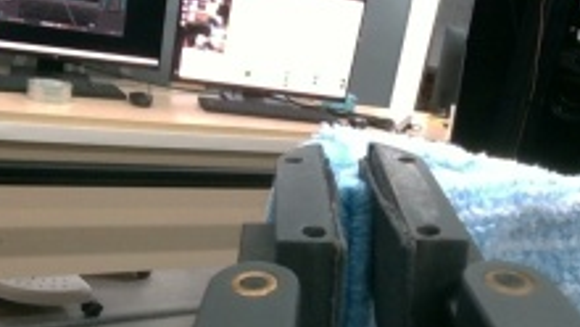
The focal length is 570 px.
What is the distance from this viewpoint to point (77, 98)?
148.5 centimetres

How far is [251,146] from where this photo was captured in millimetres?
1544

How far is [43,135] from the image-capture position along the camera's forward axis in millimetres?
1261

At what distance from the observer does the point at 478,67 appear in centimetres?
145.5

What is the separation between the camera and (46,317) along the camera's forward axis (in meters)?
1.78

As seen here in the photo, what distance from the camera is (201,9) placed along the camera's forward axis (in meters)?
1.74

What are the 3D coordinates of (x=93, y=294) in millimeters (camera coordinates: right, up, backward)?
(-678, -450, -1968)

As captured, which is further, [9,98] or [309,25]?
[309,25]

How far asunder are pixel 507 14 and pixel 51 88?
44.73 inches

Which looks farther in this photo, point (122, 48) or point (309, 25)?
point (309, 25)

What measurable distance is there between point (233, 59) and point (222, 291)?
180.1cm

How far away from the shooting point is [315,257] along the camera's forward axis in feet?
0.26

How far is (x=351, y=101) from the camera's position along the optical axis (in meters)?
2.09

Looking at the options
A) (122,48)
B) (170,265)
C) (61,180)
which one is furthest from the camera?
(122,48)

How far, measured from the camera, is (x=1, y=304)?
180.2 centimetres

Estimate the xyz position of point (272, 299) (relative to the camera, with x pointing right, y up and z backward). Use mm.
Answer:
(-2, -16, -67)

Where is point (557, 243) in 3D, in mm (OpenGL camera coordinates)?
(73, -22, -156)

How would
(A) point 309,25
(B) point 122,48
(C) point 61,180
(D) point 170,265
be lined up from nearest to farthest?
(C) point 61,180 < (D) point 170,265 < (B) point 122,48 < (A) point 309,25

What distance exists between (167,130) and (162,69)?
0.47 meters

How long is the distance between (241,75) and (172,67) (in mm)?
221

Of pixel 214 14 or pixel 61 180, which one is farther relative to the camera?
pixel 214 14

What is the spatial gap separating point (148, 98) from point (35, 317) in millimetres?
794

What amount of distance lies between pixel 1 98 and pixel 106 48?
0.43 meters
